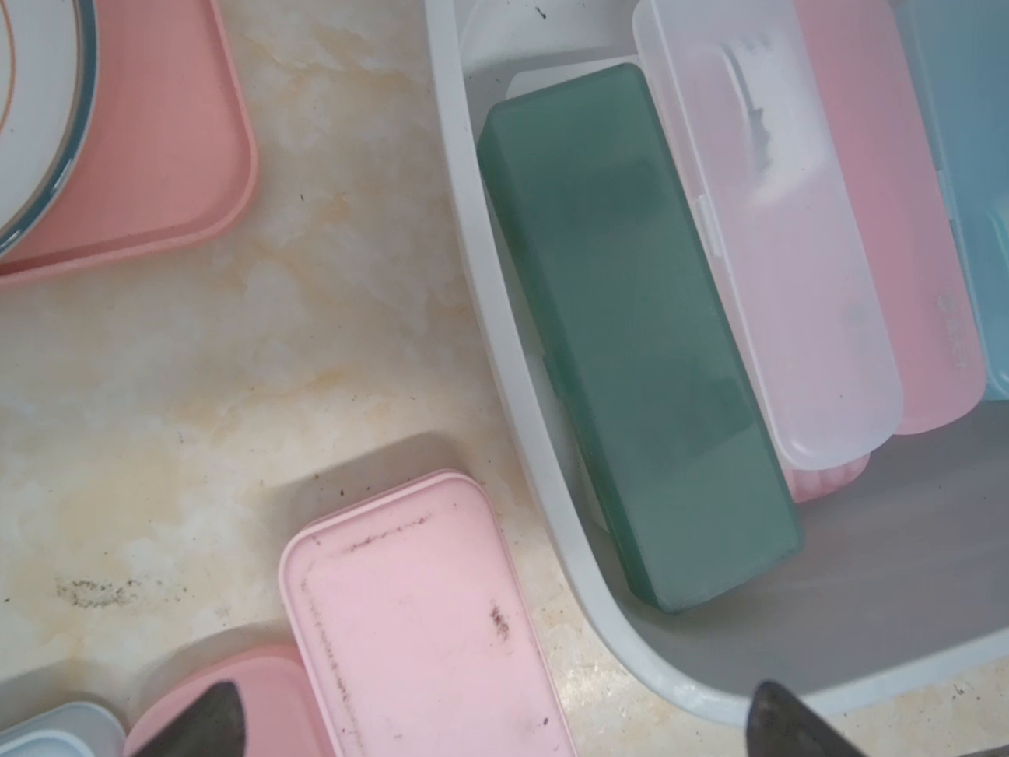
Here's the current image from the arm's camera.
The dark green case seen at x=573, y=152 is fixed in place; which horizontal direction should the pink tray seen at x=159, y=187 be shifted to reach it? Answer: right
Direction in the image for moving the light pink case seen at x=848, y=22 to the pink tray seen at x=159, y=187? Answer up or down. Answer: down
Which way across the photo must the pink tray seen at x=159, y=187 be dragged so that it reaches the light pink case seen at x=848, y=22? Answer right or left. Answer: right
